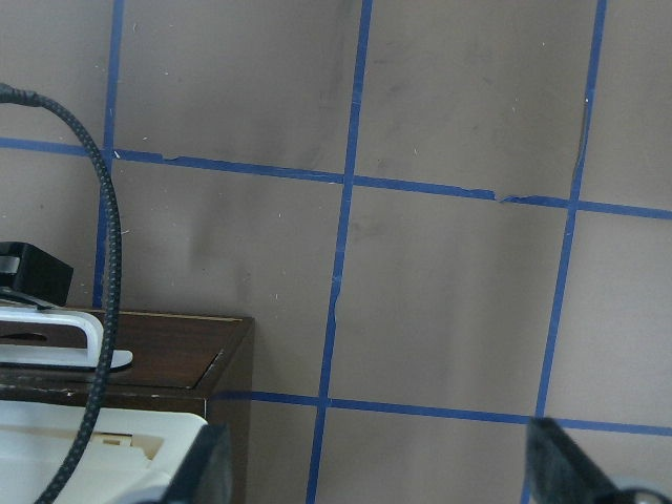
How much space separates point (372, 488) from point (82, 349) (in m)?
0.336

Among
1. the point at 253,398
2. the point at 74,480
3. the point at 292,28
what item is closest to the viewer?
the point at 74,480

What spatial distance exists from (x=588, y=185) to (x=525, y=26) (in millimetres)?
174

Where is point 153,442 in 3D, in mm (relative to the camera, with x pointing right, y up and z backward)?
(-102, -105, -271)

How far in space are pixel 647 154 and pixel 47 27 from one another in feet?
2.025

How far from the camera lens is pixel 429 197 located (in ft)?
1.648

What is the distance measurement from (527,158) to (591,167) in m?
0.069

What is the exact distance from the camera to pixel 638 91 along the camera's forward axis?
1.634 feet

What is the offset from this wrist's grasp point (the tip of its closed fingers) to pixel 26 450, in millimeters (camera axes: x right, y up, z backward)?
(-172, -44, -89)

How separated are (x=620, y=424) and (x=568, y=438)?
0.497 m

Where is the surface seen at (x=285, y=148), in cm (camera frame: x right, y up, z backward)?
(-5.3, 10.6, -49.3)

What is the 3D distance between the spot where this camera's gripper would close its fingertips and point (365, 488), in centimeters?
42.3

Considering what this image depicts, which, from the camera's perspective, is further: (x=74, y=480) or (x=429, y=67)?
(x=429, y=67)

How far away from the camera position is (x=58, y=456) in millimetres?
249

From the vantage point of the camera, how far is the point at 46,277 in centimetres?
31.8

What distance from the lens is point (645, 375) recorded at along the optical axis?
53.1 cm

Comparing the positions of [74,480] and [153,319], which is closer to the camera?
[74,480]

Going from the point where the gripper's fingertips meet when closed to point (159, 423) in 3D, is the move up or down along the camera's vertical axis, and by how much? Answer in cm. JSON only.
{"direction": "down", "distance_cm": 4.3}

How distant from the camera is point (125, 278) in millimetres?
501

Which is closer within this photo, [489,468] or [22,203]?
[22,203]

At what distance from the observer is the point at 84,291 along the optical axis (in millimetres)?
500

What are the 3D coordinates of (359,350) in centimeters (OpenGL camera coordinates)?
(2.4, -10.2, -51.7)

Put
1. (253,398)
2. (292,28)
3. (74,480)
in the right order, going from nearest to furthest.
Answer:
(74,480)
(292,28)
(253,398)

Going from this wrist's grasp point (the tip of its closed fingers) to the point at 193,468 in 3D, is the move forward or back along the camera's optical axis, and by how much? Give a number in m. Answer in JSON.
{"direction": "back", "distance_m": 0.043}

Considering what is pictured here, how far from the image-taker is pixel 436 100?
1.615 feet

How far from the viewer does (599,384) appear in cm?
53.0

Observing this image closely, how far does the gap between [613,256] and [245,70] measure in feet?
1.403
